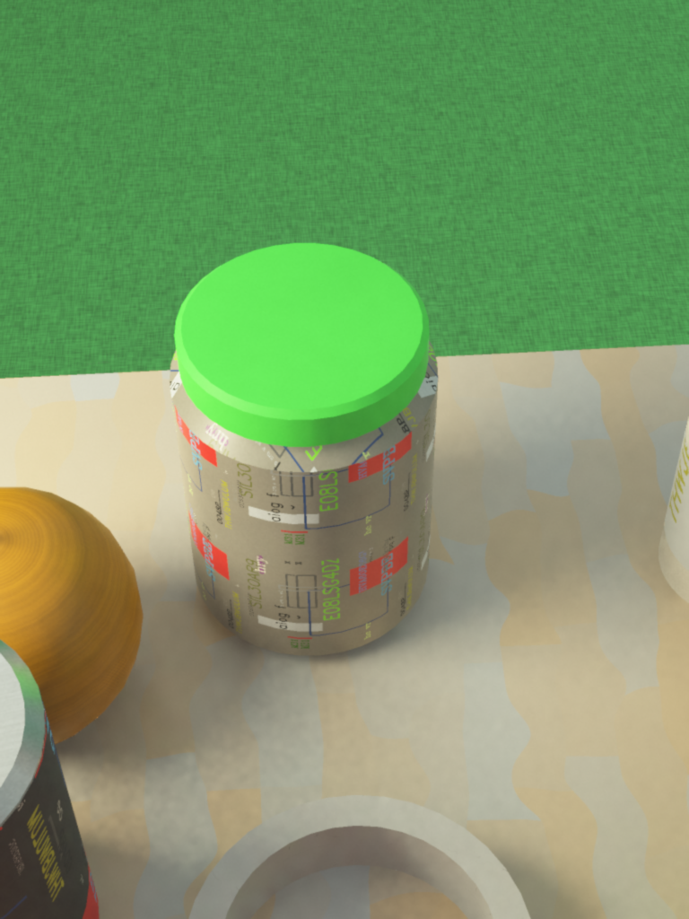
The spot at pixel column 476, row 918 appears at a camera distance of 17.3 inches.
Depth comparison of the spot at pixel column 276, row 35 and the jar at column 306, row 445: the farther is the spot at pixel column 276, row 35.
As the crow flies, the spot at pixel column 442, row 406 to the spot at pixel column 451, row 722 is 5.4 inches.
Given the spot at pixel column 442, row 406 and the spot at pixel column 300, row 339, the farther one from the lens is the spot at pixel column 442, row 406.
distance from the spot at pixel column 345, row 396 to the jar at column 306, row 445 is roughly 0.7 inches
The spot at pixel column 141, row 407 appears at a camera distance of 23.0 inches.
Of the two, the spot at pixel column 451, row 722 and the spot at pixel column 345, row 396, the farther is the spot at pixel column 451, row 722.
